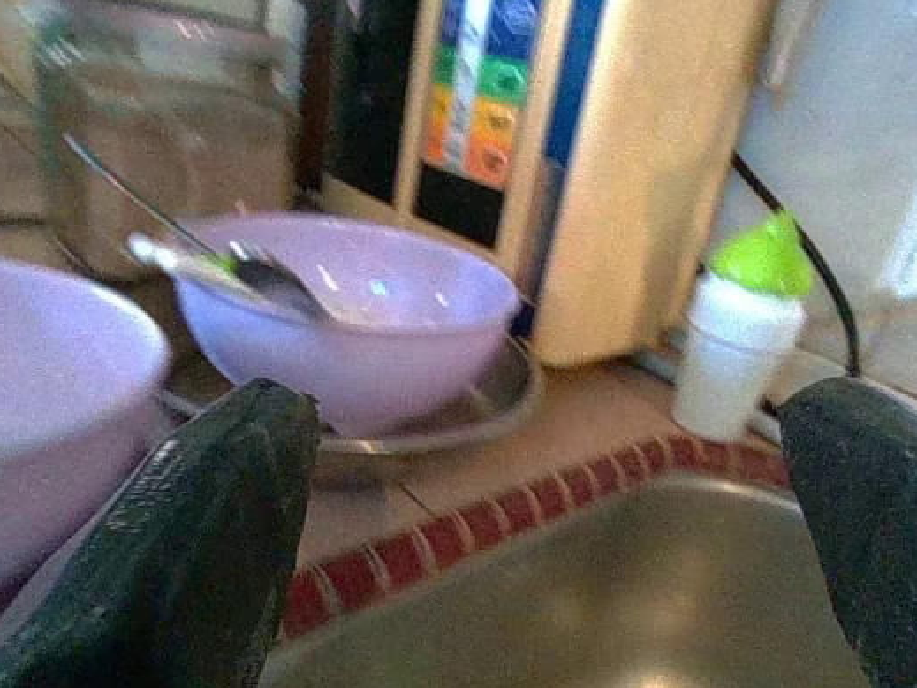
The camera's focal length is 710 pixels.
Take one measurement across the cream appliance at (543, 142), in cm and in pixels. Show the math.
True size ≈ 23.7 cm
Edge pixels: (332, 124), (728, 158)
Size in pixels = √((728 − 332)² + (158 − 124)²) = 397 px
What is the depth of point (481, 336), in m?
0.270
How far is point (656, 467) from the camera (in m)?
0.338
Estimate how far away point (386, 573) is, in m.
0.233
